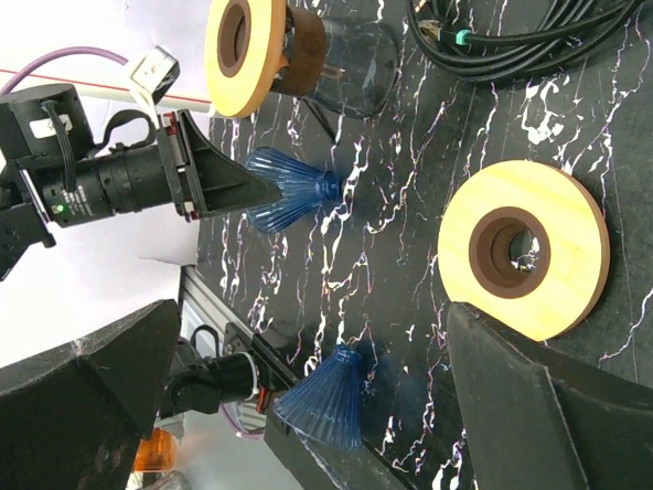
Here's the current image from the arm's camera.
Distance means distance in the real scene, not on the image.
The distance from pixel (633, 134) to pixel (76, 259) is 76.8 cm.
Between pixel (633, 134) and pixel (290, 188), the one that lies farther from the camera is pixel (290, 188).
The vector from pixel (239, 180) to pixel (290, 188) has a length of 6.7 cm.
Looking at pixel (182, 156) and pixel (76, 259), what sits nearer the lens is pixel (182, 156).
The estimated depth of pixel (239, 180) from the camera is 46.5 cm.
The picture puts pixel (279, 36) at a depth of 33.0 cm.
